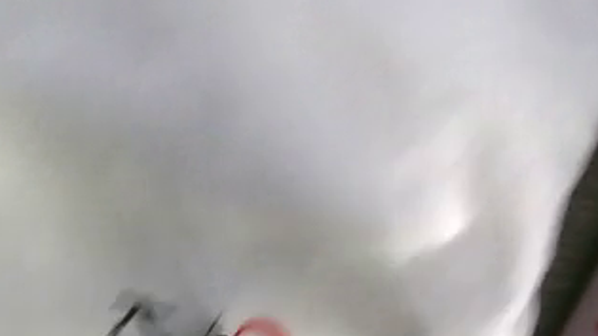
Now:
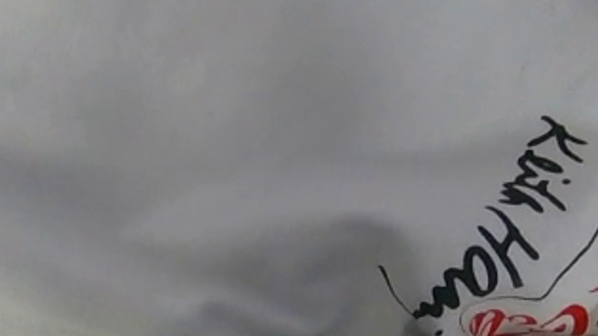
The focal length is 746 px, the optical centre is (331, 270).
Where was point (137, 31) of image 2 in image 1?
out of view
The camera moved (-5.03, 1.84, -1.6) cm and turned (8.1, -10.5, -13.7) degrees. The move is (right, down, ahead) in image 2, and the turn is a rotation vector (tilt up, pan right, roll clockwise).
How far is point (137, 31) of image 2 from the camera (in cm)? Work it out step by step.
Same point in image 1: out of view, so can't triangulate
Estimated depth ≈ 12.4 cm
